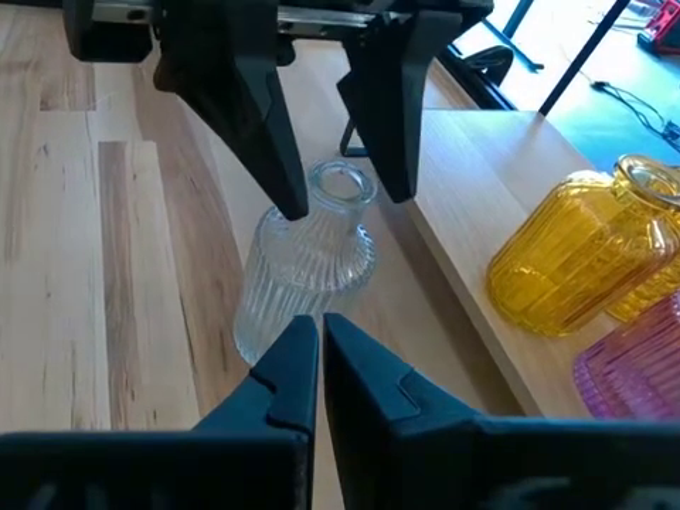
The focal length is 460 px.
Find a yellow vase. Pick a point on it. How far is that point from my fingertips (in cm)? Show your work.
Where the fingertips would meet: pixel (320, 333), depth ≈ 10.9 cm
Yellow vase: pixel (595, 241), depth ≈ 21.7 cm
Ahead = object depth - fingertip depth = 21.7 - 10.9 = 10.8 cm
Right of the fingertips ≈ 14.2 cm
Down from the fingertips ≈ -2.5 cm
Straight-line distance = √(ahead² + right² + down²) = √(10.8² + 14.2² + (-2.5)²) = 18.0 cm
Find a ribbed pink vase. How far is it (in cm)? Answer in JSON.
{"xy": [649, 370], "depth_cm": 21.1}
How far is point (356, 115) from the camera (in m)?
0.216
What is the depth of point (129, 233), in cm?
30.8
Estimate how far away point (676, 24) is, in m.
3.092
